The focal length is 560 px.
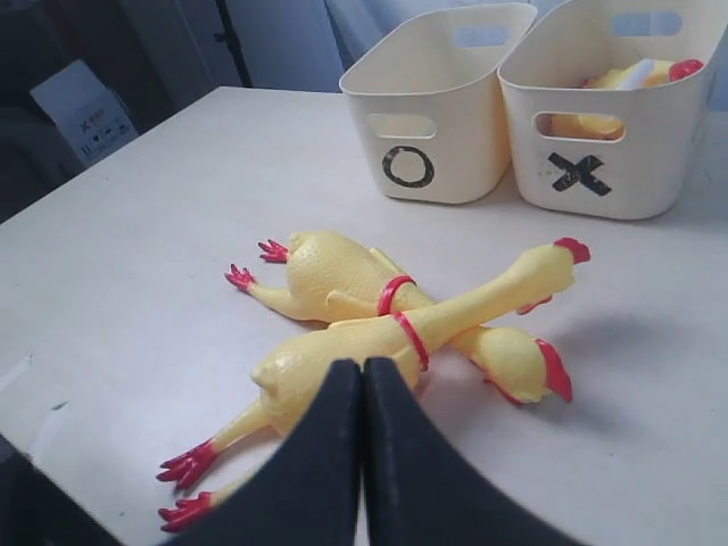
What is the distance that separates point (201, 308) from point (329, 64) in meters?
1.010

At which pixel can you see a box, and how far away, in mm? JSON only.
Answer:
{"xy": [85, 108], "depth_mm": 1654}

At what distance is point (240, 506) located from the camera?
0.067 metres

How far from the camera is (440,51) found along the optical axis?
76.8cm

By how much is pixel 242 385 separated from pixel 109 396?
137 millimetres

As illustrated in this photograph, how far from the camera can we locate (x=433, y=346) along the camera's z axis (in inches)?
16.39

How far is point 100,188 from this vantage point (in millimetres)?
918

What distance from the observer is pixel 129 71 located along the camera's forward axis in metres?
1.846

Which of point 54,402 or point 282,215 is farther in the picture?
point 282,215

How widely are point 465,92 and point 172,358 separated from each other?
386 mm

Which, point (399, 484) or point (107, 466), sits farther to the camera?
point (107, 466)

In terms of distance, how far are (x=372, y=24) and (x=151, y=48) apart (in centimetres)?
101.5

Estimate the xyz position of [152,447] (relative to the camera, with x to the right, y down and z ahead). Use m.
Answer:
(-0.176, 0.166, 0.475)

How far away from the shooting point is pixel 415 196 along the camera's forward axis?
65.2cm

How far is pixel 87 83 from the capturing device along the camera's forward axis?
5.409 ft

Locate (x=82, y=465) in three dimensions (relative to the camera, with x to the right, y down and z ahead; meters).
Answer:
(-0.236, 0.182, 0.479)

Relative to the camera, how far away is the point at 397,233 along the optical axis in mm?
624

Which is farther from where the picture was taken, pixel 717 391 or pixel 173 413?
pixel 173 413
